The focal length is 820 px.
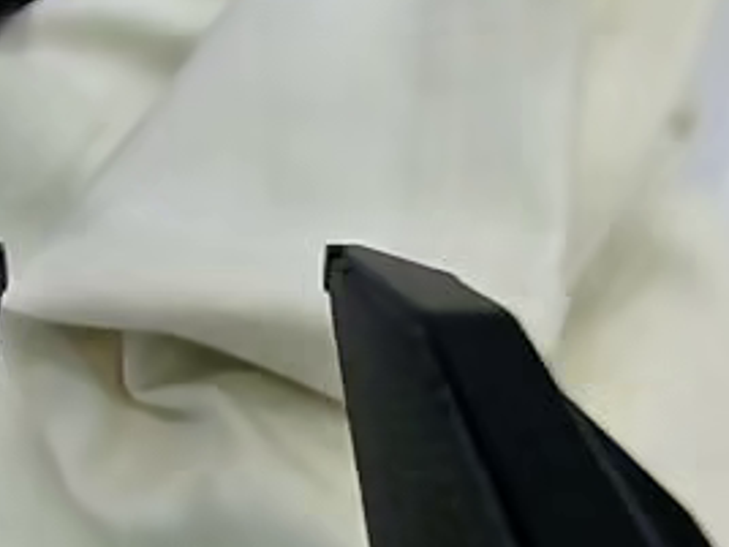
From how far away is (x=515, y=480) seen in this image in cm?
6.3

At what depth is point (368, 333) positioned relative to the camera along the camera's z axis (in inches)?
3.29

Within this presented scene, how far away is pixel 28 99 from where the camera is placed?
16.1 cm

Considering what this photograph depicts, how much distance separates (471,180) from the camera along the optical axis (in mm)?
133

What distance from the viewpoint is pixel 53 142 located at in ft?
0.52

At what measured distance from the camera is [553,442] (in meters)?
0.07

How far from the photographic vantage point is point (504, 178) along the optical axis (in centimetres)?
13.4

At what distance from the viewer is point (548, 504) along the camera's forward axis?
0.206ft

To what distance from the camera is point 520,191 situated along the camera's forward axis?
5.24 inches

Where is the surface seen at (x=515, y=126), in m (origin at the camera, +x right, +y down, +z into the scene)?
(0.023, -0.023, 0.136)
